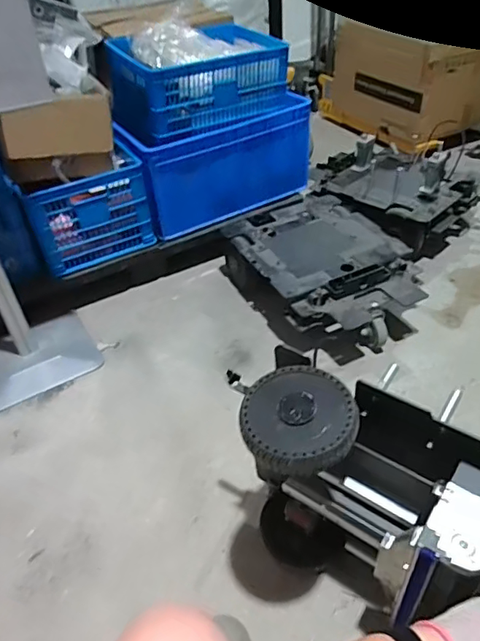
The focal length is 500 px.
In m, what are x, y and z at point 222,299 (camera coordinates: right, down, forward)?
(-0.054, -0.065, 1.582)

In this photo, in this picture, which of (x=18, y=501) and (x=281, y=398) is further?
(x=18, y=501)

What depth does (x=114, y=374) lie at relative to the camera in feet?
4.530

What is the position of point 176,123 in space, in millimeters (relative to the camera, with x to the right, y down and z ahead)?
(-185, -571, 1460)

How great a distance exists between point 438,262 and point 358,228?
0.329 meters

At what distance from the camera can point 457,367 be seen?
1.313 metres

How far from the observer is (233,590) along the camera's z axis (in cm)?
92.6

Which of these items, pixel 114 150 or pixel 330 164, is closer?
pixel 114 150

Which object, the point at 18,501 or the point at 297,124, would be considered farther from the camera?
the point at 297,124

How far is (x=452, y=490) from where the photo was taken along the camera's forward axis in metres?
0.626

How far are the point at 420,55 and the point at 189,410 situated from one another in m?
1.629

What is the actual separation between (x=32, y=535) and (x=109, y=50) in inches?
50.97

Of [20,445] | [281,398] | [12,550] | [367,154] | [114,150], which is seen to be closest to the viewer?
[281,398]

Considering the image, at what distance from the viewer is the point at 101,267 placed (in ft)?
5.169

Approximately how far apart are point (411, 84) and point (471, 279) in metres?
0.946

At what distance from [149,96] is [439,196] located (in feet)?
3.112

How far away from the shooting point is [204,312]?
1561 millimetres

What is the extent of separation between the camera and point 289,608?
897mm

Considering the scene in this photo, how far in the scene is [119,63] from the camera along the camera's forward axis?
1.442m

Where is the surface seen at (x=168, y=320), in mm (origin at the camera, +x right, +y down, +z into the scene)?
(-221, 1, 1555)

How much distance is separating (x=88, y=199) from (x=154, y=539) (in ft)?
3.077

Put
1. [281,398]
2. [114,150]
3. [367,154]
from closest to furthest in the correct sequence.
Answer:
[281,398] < [114,150] < [367,154]

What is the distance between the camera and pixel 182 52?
1.413 meters
